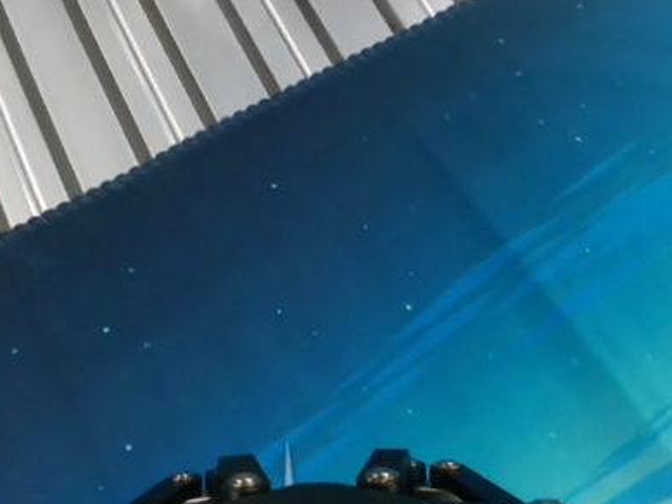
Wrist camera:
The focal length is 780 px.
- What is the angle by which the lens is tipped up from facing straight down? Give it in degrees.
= 23
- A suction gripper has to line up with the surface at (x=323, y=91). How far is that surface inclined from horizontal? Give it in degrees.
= 0
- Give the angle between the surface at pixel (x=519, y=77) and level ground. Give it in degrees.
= 0
